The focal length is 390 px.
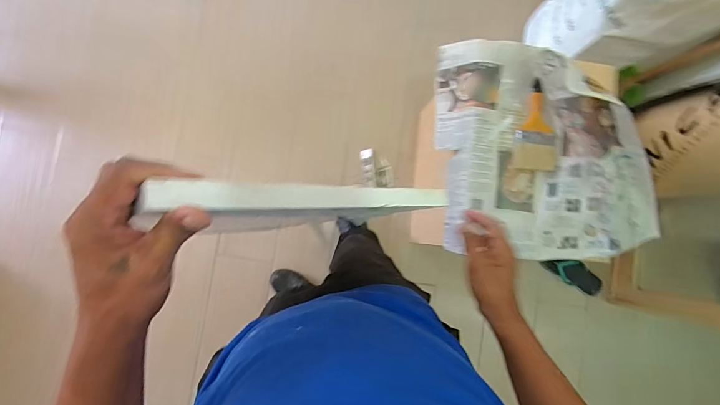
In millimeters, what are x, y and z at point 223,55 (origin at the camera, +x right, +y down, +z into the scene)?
(-494, -534, 1416)

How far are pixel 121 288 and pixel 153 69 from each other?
135.8cm

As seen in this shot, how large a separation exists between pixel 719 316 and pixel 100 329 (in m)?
1.881

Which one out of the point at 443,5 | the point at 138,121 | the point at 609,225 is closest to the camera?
the point at 609,225

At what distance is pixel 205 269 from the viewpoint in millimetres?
1335

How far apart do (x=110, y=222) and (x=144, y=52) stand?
4.468ft

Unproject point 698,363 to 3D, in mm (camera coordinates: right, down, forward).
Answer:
(1217, 580, 1405)

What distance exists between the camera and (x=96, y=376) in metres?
0.278

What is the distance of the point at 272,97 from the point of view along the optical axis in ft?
4.703

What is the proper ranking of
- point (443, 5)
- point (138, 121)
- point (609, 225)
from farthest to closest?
point (443, 5), point (138, 121), point (609, 225)

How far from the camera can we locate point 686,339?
142.3 centimetres

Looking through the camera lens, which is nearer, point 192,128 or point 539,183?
point 539,183

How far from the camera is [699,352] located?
1399mm

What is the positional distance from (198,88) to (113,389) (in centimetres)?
130.3

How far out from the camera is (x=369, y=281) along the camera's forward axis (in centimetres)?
60.6

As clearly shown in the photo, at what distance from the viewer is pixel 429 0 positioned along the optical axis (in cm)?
162.2

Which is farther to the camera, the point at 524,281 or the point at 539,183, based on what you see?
the point at 524,281

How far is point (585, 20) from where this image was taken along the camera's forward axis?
1.184m

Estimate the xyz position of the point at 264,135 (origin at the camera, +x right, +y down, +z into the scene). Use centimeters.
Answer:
(-34.9, -24.4, 142.4)

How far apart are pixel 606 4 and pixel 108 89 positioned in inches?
62.93

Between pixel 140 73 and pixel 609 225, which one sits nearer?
pixel 609 225

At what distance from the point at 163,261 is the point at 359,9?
4.735 ft

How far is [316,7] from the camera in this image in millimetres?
1460
